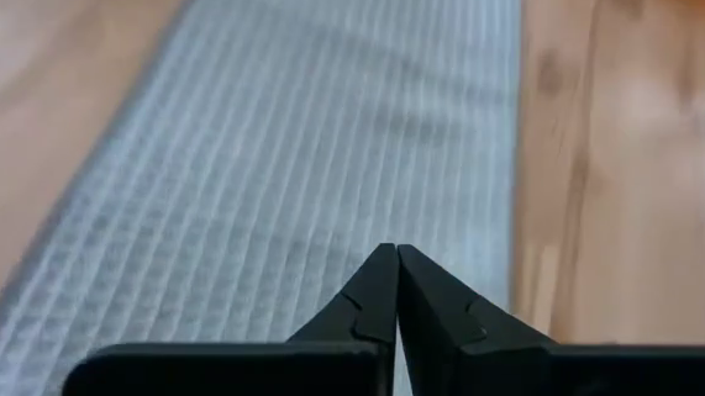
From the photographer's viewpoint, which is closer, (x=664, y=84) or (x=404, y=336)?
(x=404, y=336)

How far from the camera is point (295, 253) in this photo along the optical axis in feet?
0.53

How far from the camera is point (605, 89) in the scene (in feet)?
0.84

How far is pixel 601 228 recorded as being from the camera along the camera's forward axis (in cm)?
21.2

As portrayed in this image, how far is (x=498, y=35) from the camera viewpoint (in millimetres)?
246

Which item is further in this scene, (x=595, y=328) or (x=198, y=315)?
(x=595, y=328)

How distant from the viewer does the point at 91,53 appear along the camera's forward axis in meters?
0.17

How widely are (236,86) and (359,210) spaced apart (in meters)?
0.08

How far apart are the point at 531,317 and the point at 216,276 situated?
0.14 metres

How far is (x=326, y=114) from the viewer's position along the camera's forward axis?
0.19 meters

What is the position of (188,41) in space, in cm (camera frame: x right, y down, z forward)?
(-7.5, -7.2, 18.5)

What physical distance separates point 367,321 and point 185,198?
0.12 meters

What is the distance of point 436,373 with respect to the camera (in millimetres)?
69

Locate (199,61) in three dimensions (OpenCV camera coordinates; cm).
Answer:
(-6.9, -6.2, 18.3)

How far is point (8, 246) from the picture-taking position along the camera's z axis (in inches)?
5.40

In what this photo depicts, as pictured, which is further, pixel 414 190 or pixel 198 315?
pixel 414 190

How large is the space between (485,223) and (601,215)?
7.7 cm

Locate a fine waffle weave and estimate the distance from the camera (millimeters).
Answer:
(301, 130), 184 millimeters
